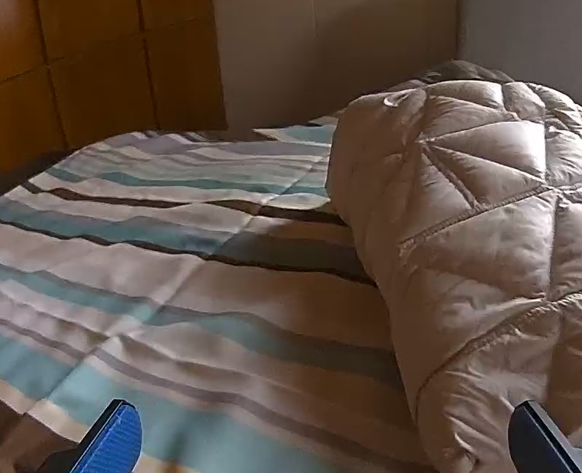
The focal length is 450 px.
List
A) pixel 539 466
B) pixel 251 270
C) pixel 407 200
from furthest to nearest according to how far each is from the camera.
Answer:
pixel 251 270
pixel 407 200
pixel 539 466

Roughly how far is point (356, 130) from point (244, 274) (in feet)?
0.525

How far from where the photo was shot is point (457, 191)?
10.31 inches

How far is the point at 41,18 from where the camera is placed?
38.21 inches

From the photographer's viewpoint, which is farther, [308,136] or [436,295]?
[308,136]

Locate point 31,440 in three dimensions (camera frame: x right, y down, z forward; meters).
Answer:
(-0.167, 0.122, 0.228)

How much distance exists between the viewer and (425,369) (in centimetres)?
20.8

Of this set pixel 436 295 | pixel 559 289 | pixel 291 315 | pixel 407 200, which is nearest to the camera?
pixel 559 289

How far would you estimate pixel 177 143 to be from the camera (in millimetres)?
666

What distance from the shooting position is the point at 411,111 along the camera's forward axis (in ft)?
1.124

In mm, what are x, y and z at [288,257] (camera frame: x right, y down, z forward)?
(-2, 18, 395)

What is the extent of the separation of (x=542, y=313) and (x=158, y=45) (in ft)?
4.956

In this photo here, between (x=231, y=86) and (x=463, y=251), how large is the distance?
1.687 meters

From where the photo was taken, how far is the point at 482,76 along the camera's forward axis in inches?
36.15

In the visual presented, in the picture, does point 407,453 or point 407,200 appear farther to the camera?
point 407,200

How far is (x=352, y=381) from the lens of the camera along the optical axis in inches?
10.70

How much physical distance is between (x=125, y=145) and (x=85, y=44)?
2.307 feet

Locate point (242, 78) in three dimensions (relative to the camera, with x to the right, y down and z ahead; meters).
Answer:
(-0.199, -0.632, 1.715)

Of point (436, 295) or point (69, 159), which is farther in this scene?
point (69, 159)

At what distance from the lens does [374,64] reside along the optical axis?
1.426 m

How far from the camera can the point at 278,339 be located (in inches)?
12.10

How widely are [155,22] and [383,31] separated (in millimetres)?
757

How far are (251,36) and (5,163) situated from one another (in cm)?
101.1
